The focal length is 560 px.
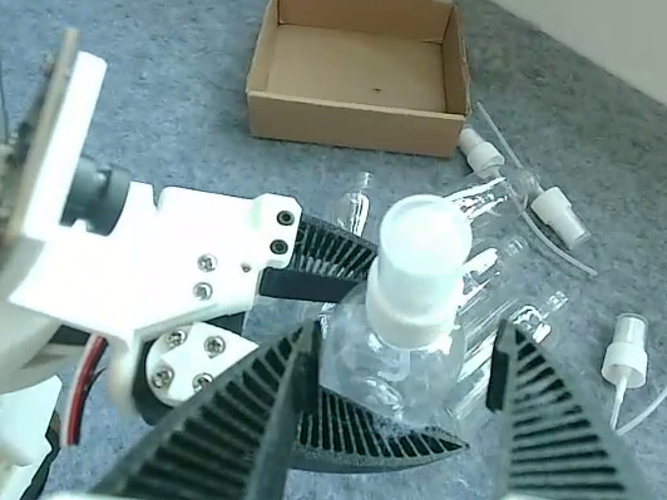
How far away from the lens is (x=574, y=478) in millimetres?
80

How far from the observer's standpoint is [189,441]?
88mm

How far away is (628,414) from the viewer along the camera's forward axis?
0.315m

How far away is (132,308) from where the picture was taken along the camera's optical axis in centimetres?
13.5

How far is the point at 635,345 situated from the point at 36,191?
0.324 metres

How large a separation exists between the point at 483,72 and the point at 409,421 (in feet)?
1.283

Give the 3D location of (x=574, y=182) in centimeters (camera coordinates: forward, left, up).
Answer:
(41.5, -18.1, 5.1)

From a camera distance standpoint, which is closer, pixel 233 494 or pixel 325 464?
pixel 233 494

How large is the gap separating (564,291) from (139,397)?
292mm

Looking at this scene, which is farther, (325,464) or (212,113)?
(212,113)

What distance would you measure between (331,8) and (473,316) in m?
0.294

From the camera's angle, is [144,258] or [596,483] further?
[144,258]

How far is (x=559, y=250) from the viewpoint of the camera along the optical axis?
37.7cm

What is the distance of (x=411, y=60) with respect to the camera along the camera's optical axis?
0.479 metres

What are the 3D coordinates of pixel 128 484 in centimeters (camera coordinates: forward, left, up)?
(8.1, 2.8, -3.2)

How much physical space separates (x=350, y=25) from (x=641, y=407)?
1.219ft

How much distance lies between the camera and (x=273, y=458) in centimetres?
9.4

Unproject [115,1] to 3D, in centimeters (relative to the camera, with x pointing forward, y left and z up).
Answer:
(49.6, 18.8, 21.5)

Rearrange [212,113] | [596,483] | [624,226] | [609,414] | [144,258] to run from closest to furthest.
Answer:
1. [596,483]
2. [144,258]
3. [609,414]
4. [624,226]
5. [212,113]

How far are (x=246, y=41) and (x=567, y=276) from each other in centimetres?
32.0

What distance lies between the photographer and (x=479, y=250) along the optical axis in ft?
1.220

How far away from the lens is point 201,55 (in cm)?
46.5

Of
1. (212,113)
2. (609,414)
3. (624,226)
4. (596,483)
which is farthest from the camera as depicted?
(212,113)
